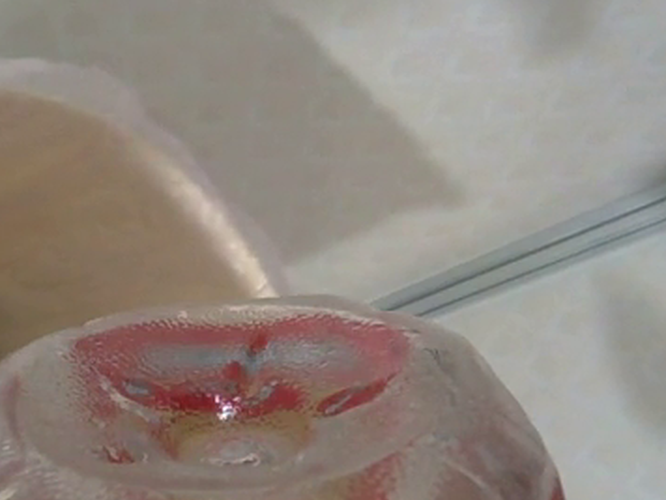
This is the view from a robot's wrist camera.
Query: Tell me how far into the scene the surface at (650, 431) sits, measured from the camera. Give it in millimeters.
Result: 686
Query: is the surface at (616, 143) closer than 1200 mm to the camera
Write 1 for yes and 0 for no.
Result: 1
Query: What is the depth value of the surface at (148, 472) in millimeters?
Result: 62
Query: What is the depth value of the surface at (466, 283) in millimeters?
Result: 839
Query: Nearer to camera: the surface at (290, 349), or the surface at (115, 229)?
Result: surface at (290, 349)
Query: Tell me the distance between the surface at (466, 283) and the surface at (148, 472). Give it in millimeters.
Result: 794
